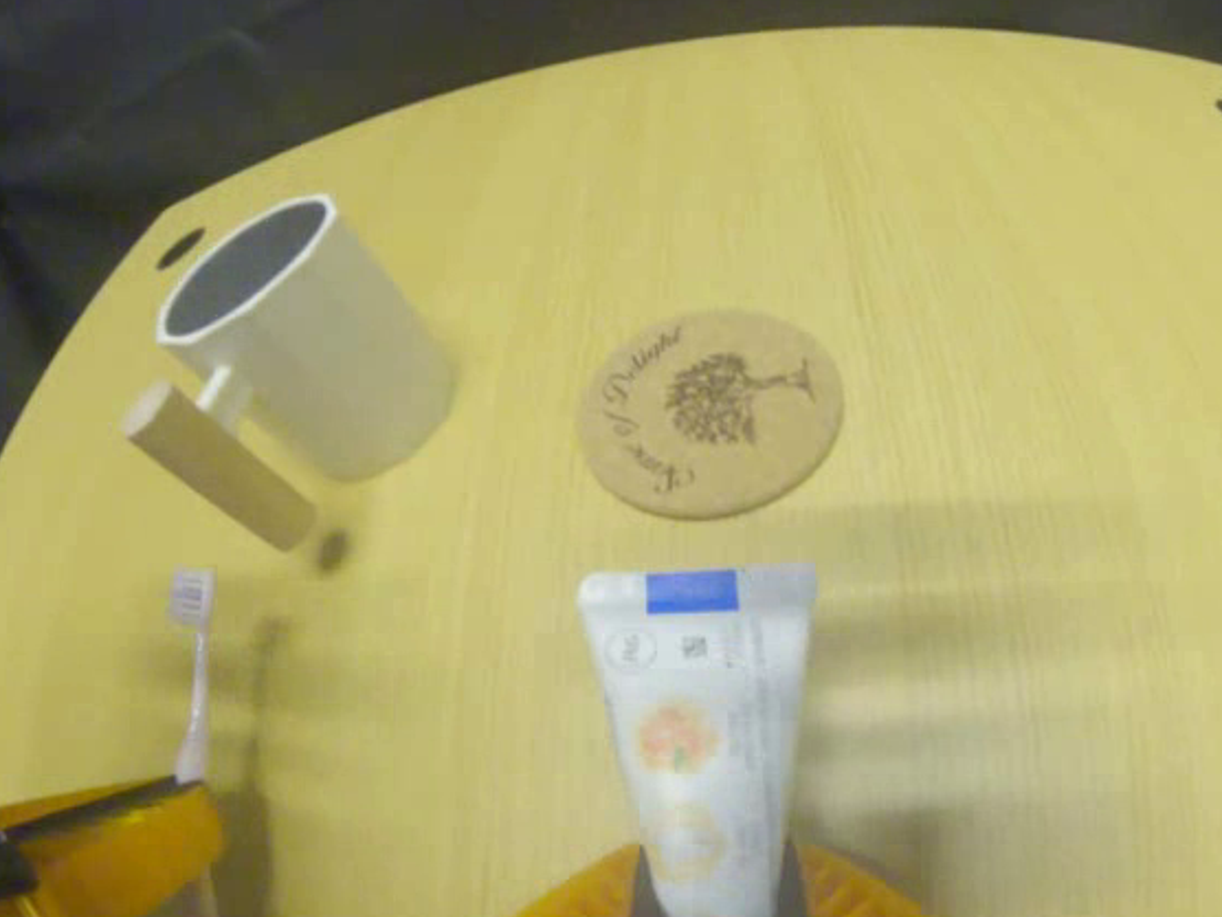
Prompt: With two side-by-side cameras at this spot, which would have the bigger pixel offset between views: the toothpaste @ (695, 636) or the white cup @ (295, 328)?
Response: the toothpaste

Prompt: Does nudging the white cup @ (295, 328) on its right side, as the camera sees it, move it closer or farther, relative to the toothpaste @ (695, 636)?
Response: farther

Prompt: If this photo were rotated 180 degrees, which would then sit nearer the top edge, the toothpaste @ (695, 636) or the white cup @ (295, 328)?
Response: the toothpaste

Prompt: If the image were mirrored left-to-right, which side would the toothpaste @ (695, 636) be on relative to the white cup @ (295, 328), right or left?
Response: left

